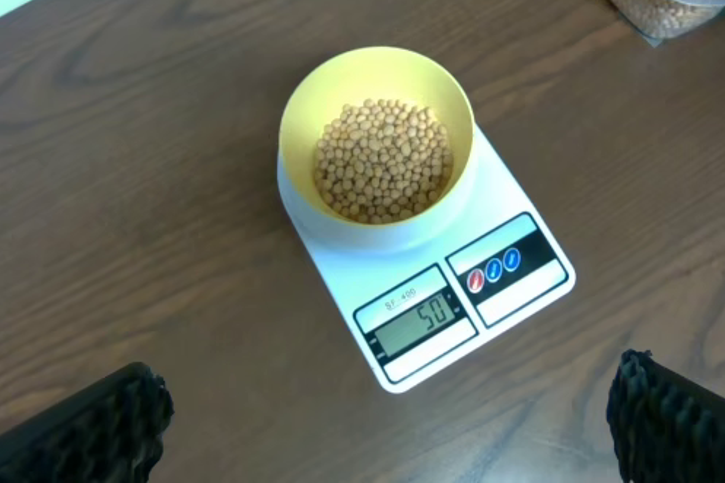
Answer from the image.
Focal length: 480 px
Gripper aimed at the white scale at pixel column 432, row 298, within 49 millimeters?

No

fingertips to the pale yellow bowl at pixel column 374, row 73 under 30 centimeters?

Yes

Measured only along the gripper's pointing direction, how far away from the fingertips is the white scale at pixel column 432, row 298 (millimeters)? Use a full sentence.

In the pointing direction, the distance still to close between the jaws and the white scale at pixel column 432, row 298 is 196 millimeters.

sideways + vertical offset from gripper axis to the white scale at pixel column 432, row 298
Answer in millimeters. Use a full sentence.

The alignment correction needed for the white scale at pixel column 432, row 298 in the gripper frame is 30 millimeters to the right and 117 millimeters down.

